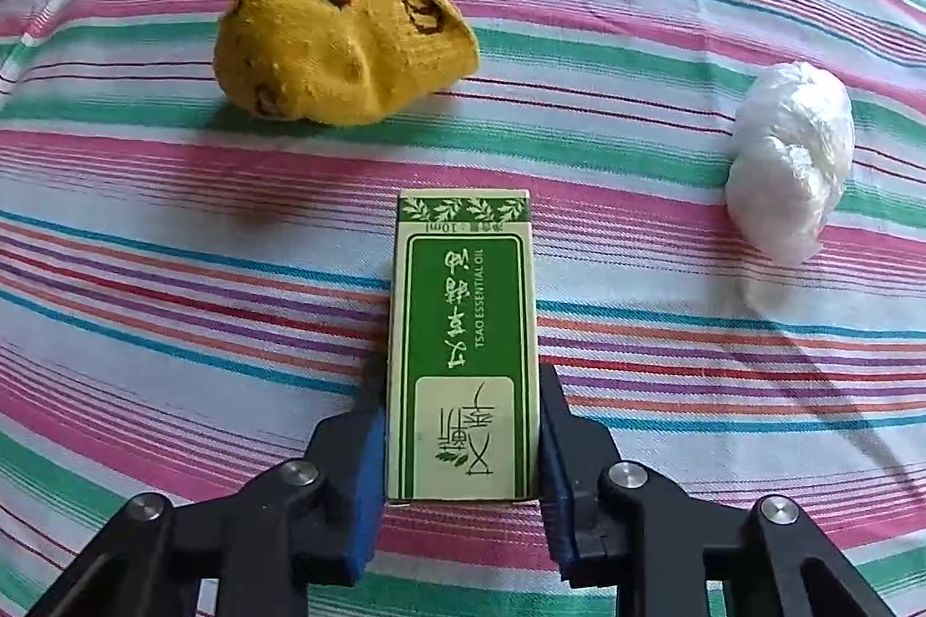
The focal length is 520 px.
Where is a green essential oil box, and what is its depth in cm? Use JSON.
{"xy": [464, 342], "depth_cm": 10.5}
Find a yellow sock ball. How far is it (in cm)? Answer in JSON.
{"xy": [339, 42], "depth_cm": 13.2}
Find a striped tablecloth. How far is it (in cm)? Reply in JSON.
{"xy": [130, 326], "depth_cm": 13.3}
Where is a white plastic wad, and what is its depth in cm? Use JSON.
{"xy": [790, 159], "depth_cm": 12.0}
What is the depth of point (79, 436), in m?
0.117
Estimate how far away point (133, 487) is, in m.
0.113
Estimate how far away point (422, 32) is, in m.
0.146
